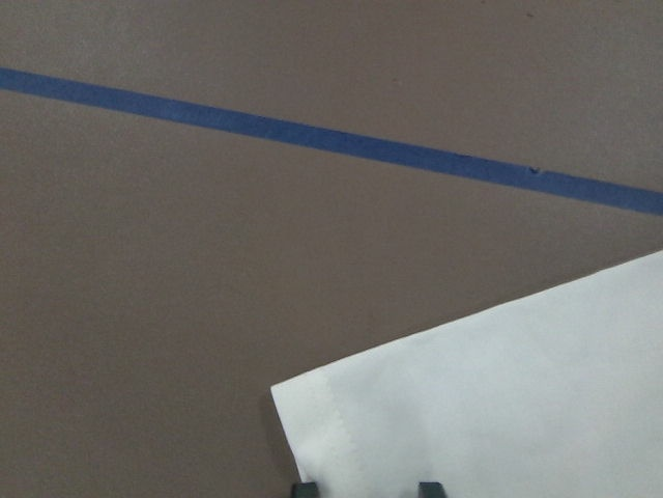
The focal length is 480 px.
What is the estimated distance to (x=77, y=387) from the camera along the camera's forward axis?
0.164 m

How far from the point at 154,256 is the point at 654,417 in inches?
7.21

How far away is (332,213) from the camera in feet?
0.604

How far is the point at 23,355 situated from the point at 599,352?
201 mm

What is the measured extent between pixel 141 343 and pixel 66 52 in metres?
0.132

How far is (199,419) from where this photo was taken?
0.529ft

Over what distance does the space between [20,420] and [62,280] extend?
0.160 feet

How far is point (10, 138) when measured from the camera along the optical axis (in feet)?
0.633

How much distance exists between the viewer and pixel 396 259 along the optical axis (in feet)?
0.586

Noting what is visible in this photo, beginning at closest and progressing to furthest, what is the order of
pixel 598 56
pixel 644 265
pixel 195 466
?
pixel 195 466, pixel 644 265, pixel 598 56

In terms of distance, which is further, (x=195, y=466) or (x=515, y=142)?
(x=515, y=142)

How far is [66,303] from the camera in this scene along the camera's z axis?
0.173 m

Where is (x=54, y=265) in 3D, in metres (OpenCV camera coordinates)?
(-0.102, 0.005, 0.177)

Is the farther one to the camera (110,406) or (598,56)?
(598,56)

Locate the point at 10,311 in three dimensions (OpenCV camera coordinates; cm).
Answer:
(-11.5, 2.1, 17.2)

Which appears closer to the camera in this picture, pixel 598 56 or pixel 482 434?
pixel 482 434

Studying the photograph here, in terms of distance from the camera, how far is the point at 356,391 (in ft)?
0.538

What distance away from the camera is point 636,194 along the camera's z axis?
187 mm

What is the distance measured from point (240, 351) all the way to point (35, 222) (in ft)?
0.307

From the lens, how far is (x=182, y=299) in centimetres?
17.4

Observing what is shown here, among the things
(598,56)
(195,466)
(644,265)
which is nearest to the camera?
(195,466)

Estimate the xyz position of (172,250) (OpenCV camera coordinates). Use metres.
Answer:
(-0.059, 0.000, 0.179)

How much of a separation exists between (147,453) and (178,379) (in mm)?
25
